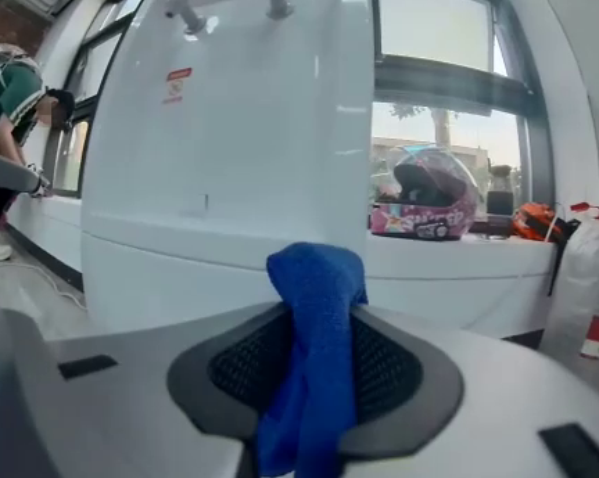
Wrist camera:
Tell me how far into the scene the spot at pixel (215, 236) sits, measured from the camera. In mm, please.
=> 143
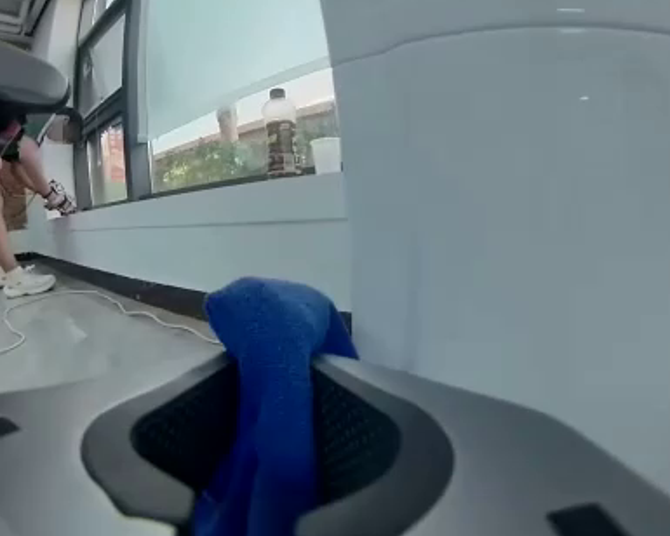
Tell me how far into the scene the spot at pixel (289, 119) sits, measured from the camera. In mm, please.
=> 564
